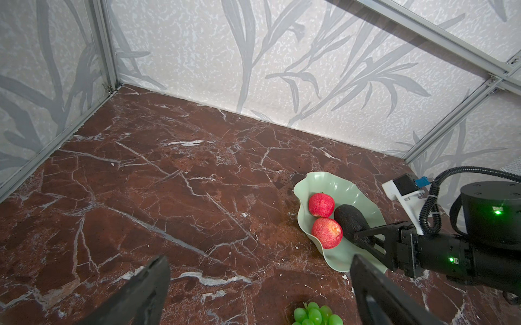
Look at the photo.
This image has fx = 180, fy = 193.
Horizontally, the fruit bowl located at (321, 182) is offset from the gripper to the right.
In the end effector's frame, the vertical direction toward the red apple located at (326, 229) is down.
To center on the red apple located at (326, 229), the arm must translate right.
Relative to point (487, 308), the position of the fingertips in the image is higher.
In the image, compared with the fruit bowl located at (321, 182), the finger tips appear lower.
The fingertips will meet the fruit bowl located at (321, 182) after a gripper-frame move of 0.159 m to the right, 0.159 m down and 0.323 m forward.
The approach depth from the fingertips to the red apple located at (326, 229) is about 0.205 m.
